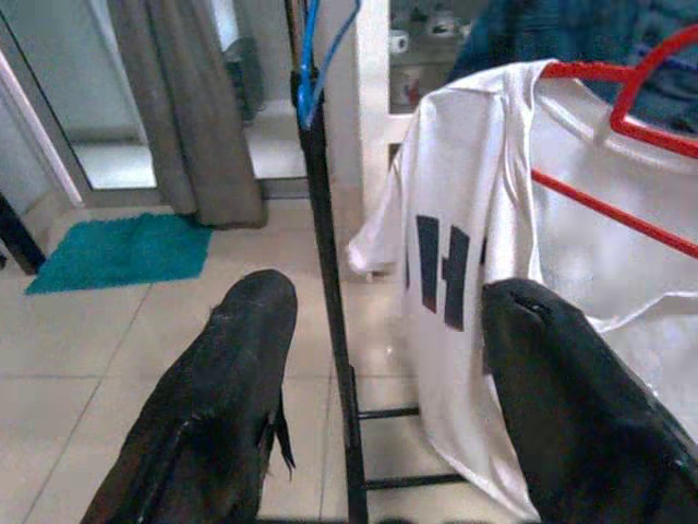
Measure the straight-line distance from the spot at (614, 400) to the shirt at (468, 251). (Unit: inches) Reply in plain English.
The vector from the spot at (614, 400) to the shirt at (468, 251) has a length of 14.1 inches.
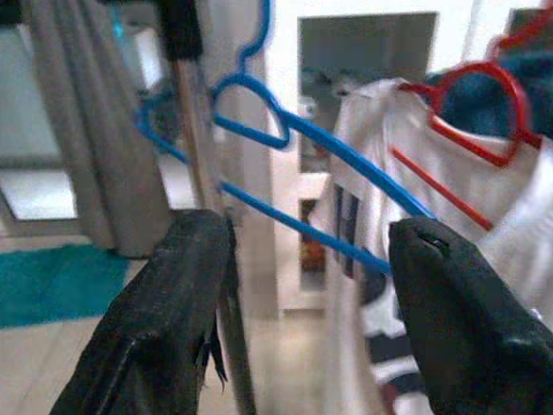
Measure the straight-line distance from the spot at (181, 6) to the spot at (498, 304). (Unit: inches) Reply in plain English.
The vector from the spot at (181, 6) to the spot at (498, 304) has a length of 8.8 inches.
